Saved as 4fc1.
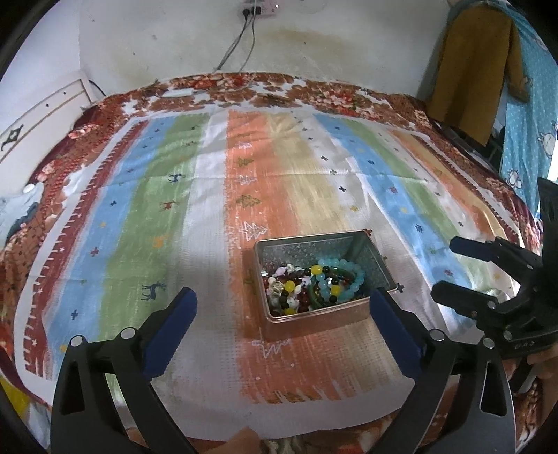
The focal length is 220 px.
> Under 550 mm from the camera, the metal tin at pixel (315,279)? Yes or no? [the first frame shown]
Yes
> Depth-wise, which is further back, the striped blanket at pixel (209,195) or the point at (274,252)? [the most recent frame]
striped blanket at pixel (209,195)
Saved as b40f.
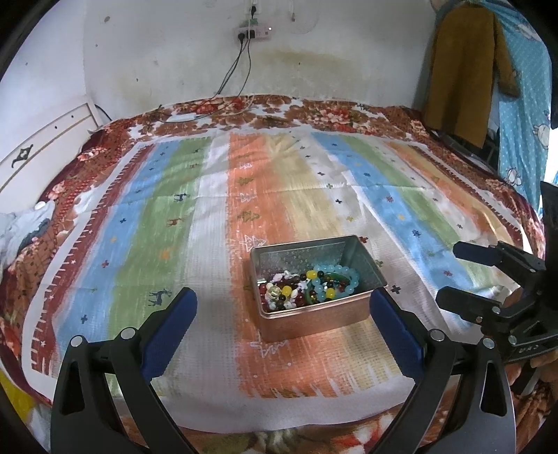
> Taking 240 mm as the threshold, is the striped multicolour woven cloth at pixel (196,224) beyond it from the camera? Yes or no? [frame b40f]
Yes
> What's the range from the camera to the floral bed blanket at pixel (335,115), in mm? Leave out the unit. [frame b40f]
942
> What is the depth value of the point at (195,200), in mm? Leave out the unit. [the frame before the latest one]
350
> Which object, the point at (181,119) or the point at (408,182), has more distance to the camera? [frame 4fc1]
point at (181,119)
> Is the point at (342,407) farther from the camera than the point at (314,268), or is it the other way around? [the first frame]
point at (314,268)
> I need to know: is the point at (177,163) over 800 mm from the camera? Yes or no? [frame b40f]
No
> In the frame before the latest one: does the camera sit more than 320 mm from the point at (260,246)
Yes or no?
No
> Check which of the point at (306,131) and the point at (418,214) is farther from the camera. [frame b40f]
point at (306,131)
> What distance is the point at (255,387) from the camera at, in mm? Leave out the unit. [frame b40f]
175
